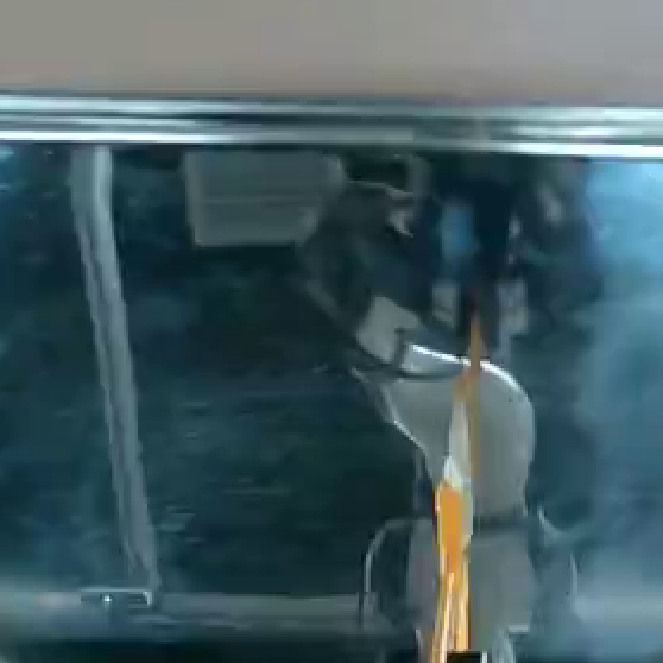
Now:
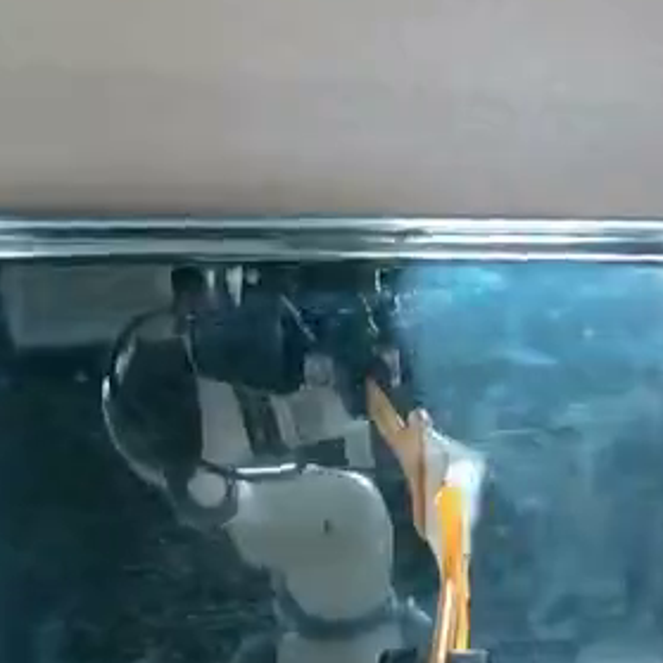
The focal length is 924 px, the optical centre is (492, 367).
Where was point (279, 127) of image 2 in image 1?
[285, 13]
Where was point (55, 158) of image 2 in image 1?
[75, 45]
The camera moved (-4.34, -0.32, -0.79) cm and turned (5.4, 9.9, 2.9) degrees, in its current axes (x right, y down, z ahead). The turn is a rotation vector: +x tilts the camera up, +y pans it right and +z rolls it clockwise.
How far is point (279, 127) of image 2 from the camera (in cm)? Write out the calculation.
In image 1: (285, 13)
Lens distortion: small
Corrected for the turn = (285, 13) rotated by (-5.4, -9.9, -2.9) degrees = (102, 108)
Shift in x = 102 - 279 = -177 px
Pixels from centre = 102 - 492 = -390 px
Depth = (focal length * move right - pixels from centre * move ahead) / shift = (924 * (-4.34) - (-390) * (-0.79)) / (-177) = (-4010.16 - 308.1) / (-177) = -4318.26 / (-177) = 24.4 cm
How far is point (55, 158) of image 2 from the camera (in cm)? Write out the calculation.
In image 1: (75, 45)
Lens distortion: small
Corrected for the turn = (75, 45) rotated by (-5.4, -9.9, -2.9) degrees = (-135, 140)
Shift in x = -135 - 55 = -190 px
Pixels from centre = -135 - 492 = -627 px
Depth = (focal length * move right - pixels from centre * move ahead) / shift = (924 * (-4.34) - (-627) * (-0.79)) / (-190) = (-4010.16 - 495.33) / (-190) = -4505.49 / (-190) = 23.7 cm
